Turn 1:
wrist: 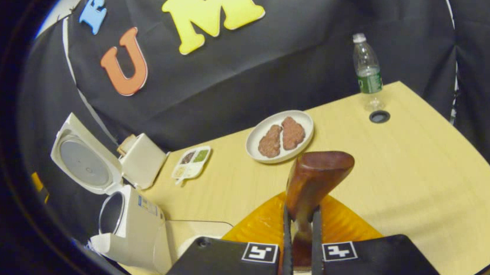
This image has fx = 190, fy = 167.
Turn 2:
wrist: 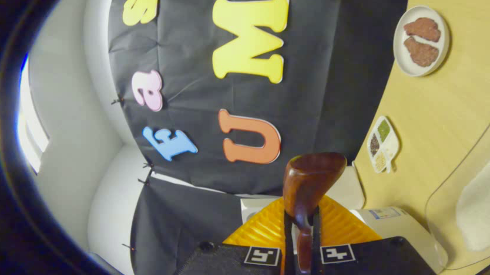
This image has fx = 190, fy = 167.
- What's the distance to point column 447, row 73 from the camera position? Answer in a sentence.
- Point column 447, row 73 sits 17.8 cm from the camera.
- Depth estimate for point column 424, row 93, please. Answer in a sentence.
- The camera sees point column 424, row 93 at a depth of 26.4 cm.
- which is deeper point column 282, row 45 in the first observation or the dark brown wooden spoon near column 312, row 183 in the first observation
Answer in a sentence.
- As for point column 282, row 45 in the first observation and the dark brown wooden spoon near column 312, row 183 in the first observation, the farther away is point column 282, row 45 in the first observation.
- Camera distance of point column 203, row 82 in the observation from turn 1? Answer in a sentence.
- Seen from the camera, point column 203, row 82 in the observation from turn 1 lies at a depth of 67.2 cm.
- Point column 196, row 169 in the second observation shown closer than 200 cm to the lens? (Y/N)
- Y
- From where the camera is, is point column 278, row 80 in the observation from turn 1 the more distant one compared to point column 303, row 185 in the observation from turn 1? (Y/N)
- Y
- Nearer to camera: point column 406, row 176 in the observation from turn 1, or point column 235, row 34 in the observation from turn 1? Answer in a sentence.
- Measured from the camera, the closer of point column 406, row 176 in the observation from turn 1 and point column 235, row 34 in the observation from turn 1 is point column 406, row 176 in the observation from turn 1.
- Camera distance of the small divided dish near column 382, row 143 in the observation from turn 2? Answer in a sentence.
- Measured from the camera, the small divided dish near column 382, row 143 in the observation from turn 2 is 45.6 cm away.
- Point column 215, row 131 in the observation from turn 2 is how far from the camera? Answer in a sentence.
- The camera is separated from point column 215, row 131 in the observation from turn 2 by 88.9 cm.
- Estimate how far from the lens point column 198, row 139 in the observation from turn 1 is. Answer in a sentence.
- The camera sees point column 198, row 139 in the observation from turn 1 at a depth of 82.3 cm.
